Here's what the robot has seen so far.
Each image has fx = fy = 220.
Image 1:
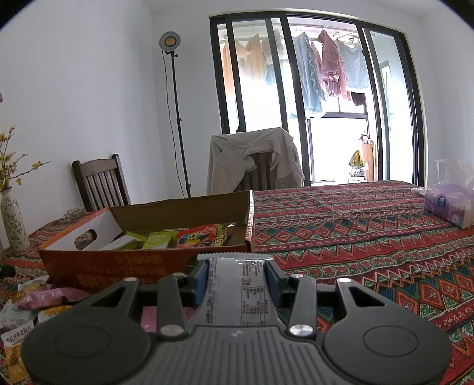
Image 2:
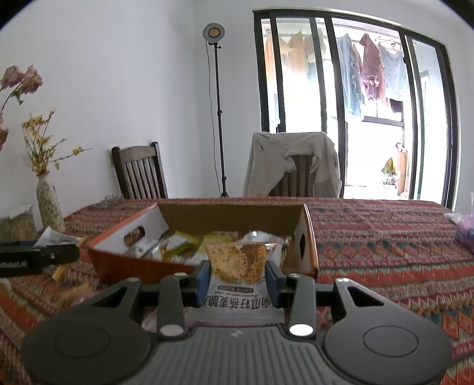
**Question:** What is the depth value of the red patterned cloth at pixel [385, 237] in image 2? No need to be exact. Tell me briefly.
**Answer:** 394 mm.

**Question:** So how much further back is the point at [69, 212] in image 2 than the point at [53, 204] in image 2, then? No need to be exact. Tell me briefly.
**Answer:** Roughly 188 mm.

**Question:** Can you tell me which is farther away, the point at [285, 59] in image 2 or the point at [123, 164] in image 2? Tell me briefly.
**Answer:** The point at [285, 59] in image 2 sits farther back.

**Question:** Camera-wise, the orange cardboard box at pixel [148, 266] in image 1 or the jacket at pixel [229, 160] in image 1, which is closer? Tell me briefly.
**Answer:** the orange cardboard box

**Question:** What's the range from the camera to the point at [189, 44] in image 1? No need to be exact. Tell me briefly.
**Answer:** 1626 mm from the camera.

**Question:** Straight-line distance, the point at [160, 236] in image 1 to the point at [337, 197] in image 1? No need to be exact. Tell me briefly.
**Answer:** That's roughly 442 mm.

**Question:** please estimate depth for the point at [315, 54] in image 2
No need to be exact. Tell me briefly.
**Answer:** I'd say 1626 mm.

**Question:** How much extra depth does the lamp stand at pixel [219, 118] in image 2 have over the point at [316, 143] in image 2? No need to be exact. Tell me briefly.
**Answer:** 583 mm farther.

